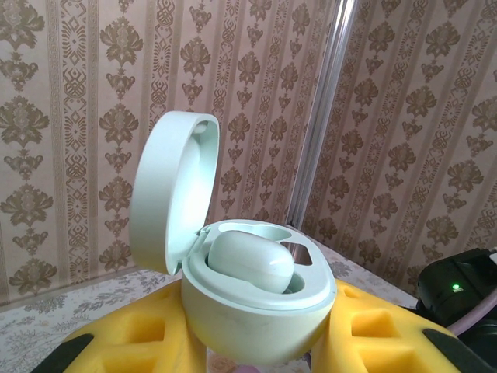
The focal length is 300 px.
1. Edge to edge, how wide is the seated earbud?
1.1 centimetres.
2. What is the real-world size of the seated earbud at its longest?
2.0 centimetres.
